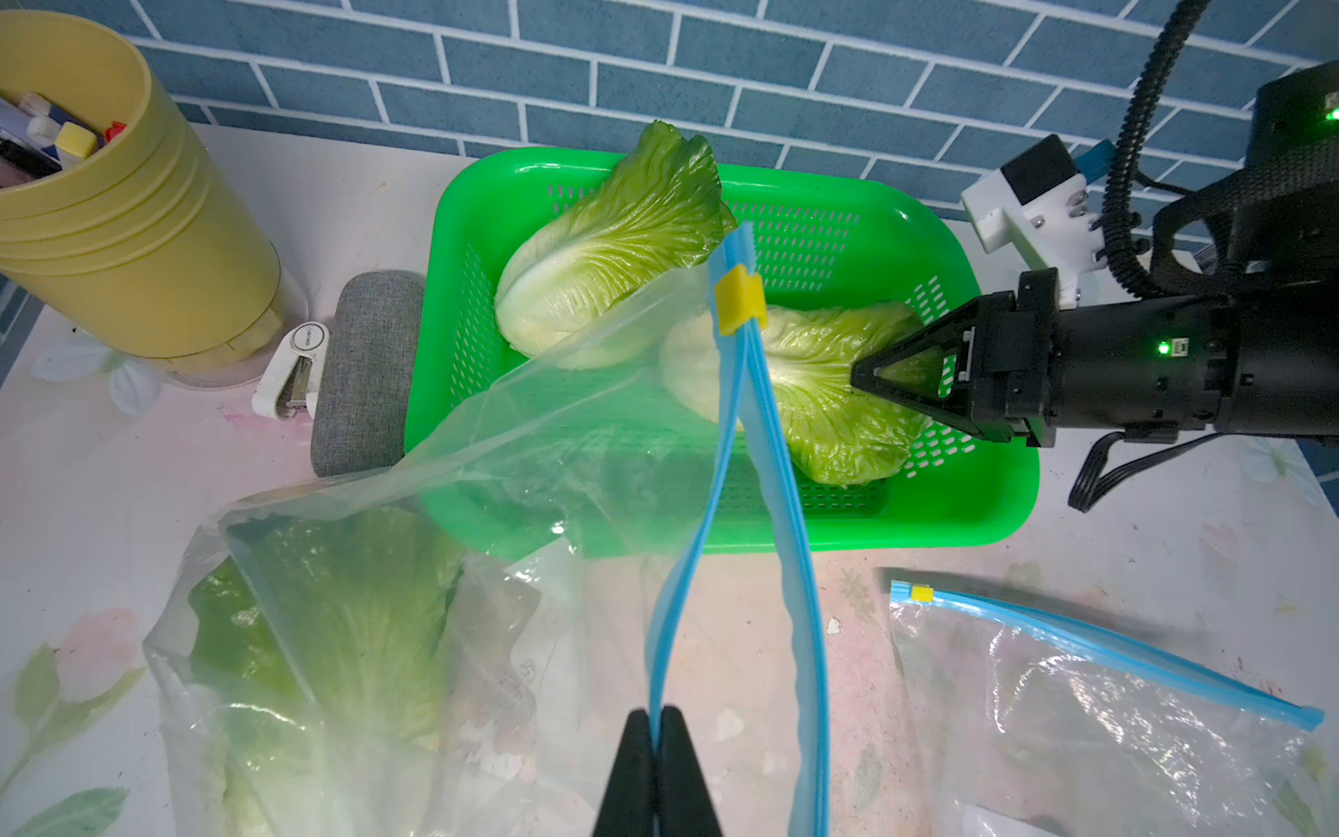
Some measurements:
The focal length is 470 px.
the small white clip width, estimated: 3.8 centimeters
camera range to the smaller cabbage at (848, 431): 29.3 centimeters
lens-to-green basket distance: 37.0 centimeters
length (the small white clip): 6.1 centimeters
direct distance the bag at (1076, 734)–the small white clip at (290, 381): 60.1 centimeters
